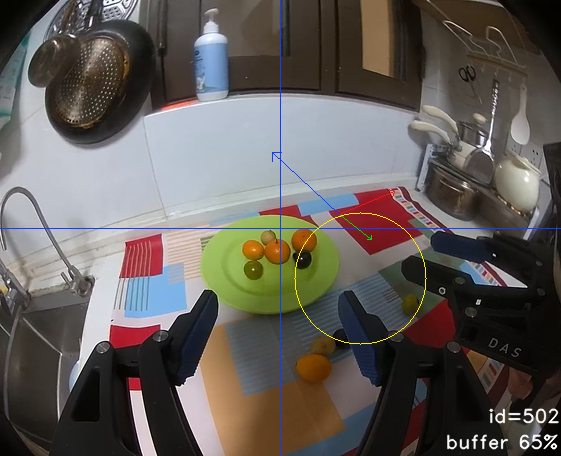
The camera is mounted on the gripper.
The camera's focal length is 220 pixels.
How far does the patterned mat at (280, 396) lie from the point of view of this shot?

It's 19 cm away.

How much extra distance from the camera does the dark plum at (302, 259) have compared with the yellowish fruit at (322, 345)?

That's about 11 cm.

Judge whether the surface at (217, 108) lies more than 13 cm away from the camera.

Yes.

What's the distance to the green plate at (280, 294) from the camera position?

The green plate at (280, 294) sits about 29 cm away.

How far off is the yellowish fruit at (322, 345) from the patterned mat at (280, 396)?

Somewhere around 8 cm.

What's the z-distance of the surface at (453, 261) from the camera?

The depth is 34 cm.

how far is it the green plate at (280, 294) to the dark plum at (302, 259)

Estimated: 6 cm.

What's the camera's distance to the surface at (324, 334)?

Roughly 25 cm from the viewpoint.

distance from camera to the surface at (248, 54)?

Somewhere near 32 cm.

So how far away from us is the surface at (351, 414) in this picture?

Maybe 16 cm.

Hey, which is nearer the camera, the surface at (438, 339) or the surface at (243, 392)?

Pretty sure it's the surface at (243, 392).

